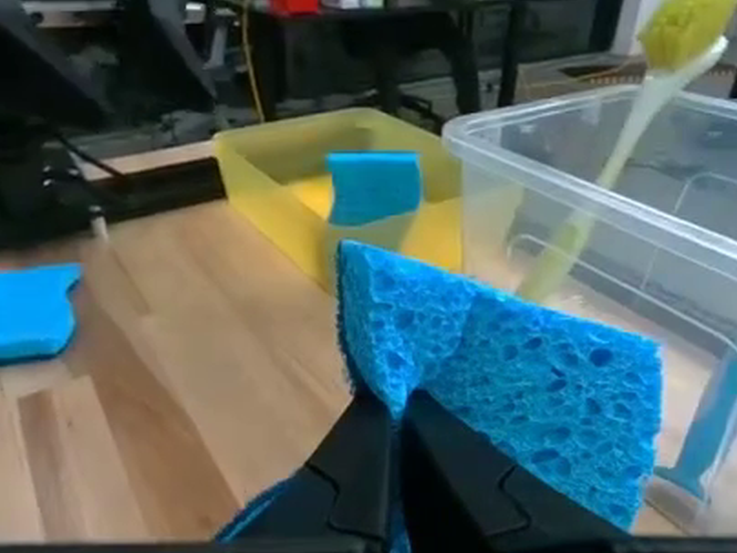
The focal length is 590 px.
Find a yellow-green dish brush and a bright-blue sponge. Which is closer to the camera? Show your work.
Yellow-green dish brush: pixel (683, 37), depth ≈ 34.8 cm
Bright-blue sponge: pixel (374, 174), depth ≈ 39.6 cm
Depths: 34.8 < 39.6
Answer: yellow-green dish brush
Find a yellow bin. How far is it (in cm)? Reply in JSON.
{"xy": [272, 154], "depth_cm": 61.0}
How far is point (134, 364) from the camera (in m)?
0.389
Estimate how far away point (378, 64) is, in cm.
294.5
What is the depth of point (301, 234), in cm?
46.0
